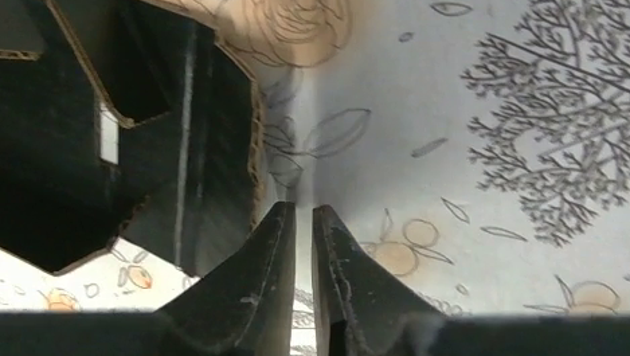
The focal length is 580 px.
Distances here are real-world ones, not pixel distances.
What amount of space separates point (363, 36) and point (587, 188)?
0.06 metres

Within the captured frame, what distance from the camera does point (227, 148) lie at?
151mm

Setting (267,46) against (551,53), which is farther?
(267,46)

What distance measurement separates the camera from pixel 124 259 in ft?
0.63

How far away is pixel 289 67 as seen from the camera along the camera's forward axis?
0.447 feet

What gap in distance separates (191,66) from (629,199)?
104mm

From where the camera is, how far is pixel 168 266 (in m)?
0.18

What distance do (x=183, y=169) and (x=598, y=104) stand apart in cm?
10.4

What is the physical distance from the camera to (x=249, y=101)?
0.468 ft

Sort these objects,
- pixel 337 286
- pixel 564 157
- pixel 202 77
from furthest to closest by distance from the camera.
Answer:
pixel 202 77, pixel 564 157, pixel 337 286

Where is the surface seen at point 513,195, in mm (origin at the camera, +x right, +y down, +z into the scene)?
(44, 4, 130)

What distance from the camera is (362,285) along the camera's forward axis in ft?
0.30

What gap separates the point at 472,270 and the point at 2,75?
0.14 metres

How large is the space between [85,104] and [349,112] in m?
0.08

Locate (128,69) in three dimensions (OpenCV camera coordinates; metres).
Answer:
(-0.046, -0.027, 0.139)

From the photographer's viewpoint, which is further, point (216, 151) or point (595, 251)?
point (216, 151)

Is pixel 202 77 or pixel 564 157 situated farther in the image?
pixel 202 77

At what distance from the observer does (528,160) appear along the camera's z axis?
12.6cm

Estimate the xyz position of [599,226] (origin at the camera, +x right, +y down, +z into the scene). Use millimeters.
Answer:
(61, 10, 126)

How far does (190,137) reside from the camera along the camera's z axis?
0.506ft

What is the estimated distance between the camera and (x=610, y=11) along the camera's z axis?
0.349 feet

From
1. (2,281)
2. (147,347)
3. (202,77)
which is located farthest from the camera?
(2,281)

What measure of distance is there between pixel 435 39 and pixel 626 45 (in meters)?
0.04
